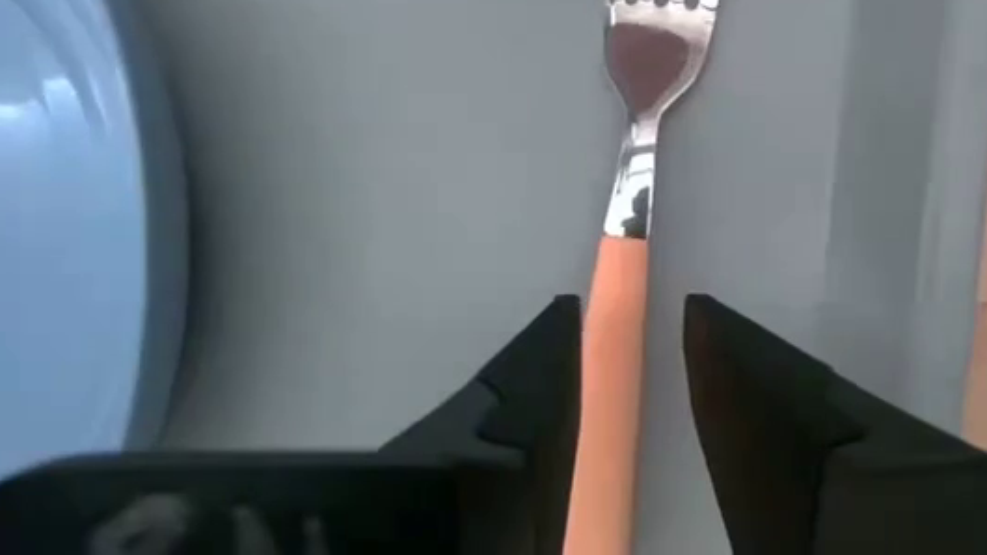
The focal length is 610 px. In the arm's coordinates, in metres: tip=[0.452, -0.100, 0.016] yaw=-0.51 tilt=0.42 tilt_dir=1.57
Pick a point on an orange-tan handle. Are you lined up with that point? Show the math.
Orange-tan handle: pixel (613, 321)
Going straight down, the gripper lands at: (652, 311)
Error right in the image: about -0.008 m
Error up in the image: about -0.002 m
Image right, in the arm's axes = (cos(yaw), sin(yaw)) = (cos(-0.51), sin(-0.51)) = (0.873, -0.488)
Image up, in the arm's axes = (-sin(yaw), cos(yaw)) = (0.488, 0.873)
Move = error right * image right + error up * image up = -0.008 * (0.873, -0.488) + (-0.002) * (0.488, 0.873) = (-0.008, 0.002) m
Goal = tip + move = (0.452, -0.100) + (-0.008, 0.002) = (0.444, -0.098) m
Distance to move = sqrt((-0.008)^2 + 0.002^2) = 0.008 m
Lined up (within 0.02 m)? 0.008 < 0.02, so yes
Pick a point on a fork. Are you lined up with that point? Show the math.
Fork: pixel (658, 27)
Going straight down, the gripper lands at: (652, 311)
Error right in the image: about 0.001 m
Error up in the image: about 0.060 m
Image right, in the arm's axes = (cos(yaw), sin(yaw)) = (cos(-0.51), sin(-0.51)) = (0.873, -0.488)
Image up, in the arm's axes = (-sin(yaw), cos(yaw)) = (0.488, 0.873)
Move = error right * image right + error up * image up = 0.001 * (0.873, -0.488) + 0.060 * (0.488, 0.873) = (0.030, 0.052) m
Goal = tip + move = (0.452, -0.100) + (0.030, 0.052) = (0.482, -0.048) m
Distance to move = sqrt(0.030^2 + 0.052^2) = 0.060 m
Lined up (within 0.02 m)? 0.060 >= 0.02, so no
